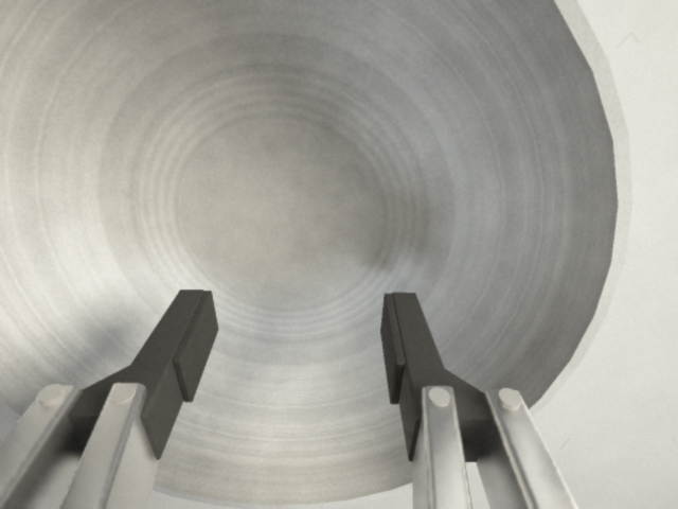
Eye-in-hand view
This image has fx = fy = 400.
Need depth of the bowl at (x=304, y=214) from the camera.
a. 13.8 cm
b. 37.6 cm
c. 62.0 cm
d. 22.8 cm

a

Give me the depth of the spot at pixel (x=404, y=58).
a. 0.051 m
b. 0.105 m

b

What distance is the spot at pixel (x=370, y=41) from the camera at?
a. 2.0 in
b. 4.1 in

b

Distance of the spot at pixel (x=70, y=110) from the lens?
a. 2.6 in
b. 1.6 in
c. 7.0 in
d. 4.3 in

d

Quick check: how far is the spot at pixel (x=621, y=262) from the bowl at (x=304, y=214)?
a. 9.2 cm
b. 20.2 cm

a

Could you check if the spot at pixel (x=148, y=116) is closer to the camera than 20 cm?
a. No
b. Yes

b

